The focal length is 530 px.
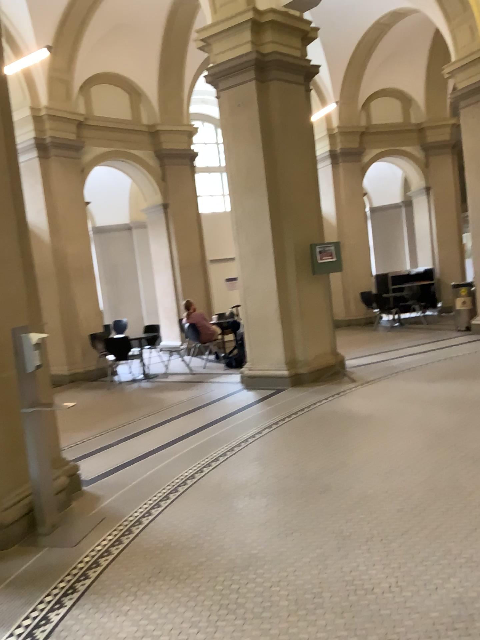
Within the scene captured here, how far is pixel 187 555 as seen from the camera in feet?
9.67

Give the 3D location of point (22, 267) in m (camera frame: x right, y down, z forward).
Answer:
(-1.56, -0.36, 3.82)

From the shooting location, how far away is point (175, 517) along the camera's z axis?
3.43 m

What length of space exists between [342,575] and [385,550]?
0.31m

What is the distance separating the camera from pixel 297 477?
12.7 ft

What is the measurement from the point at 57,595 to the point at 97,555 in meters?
0.38

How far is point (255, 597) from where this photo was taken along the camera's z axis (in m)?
2.48

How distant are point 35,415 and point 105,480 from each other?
108 cm

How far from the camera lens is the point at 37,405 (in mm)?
3682

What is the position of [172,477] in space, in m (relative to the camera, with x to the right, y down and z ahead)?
(-0.53, 1.23, 4.14)

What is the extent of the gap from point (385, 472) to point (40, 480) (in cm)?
233

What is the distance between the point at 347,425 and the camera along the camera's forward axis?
495 centimetres

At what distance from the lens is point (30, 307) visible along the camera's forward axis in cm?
392

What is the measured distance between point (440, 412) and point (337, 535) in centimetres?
243

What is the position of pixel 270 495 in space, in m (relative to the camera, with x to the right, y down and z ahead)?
(0.20, 1.19, 3.61)

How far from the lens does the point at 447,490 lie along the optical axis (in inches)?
133

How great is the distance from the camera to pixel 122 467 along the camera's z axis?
449 centimetres
